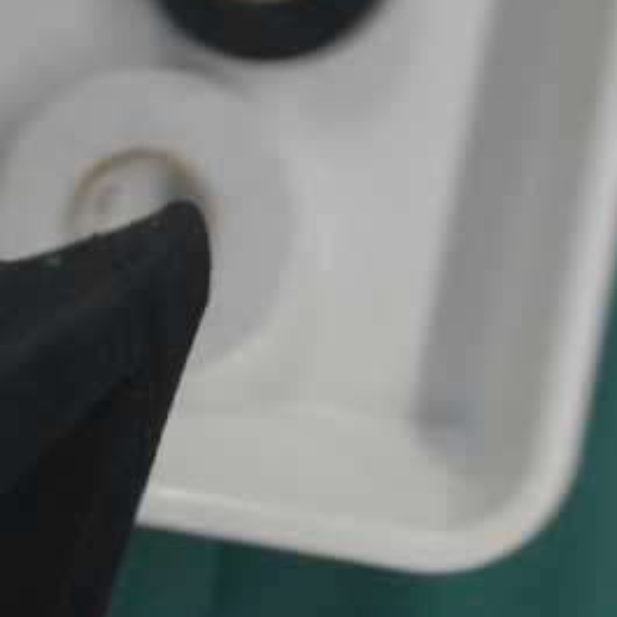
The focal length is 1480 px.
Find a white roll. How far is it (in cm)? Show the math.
Pixel: (129, 143)
Edge pixels: (25, 130), (285, 265)
Size in pixels = sqrt((285 - 25)^2 + (265 - 130)^2) = 293 px
Physical size: about 7.5 cm
Depth = focal length * physical size / size in pixels = 1480 * 7.5 / 293 = 37.9 cm
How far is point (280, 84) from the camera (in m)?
0.382
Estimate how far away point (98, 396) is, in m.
0.132
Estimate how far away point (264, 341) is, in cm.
38.3
